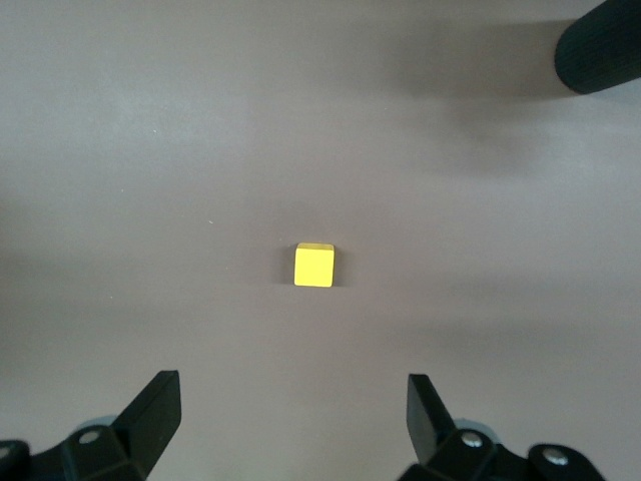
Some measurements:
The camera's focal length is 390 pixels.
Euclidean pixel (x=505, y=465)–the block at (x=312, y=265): 405mm
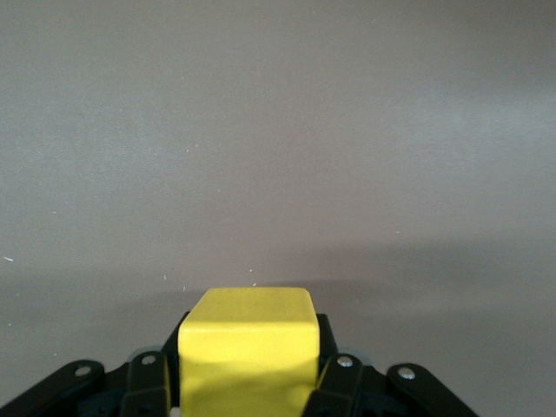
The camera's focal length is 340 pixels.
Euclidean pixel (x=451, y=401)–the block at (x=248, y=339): 64mm
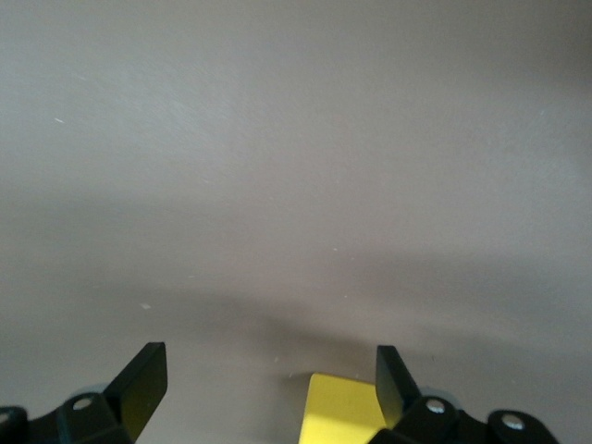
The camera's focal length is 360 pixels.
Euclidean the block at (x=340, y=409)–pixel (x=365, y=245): 100mm
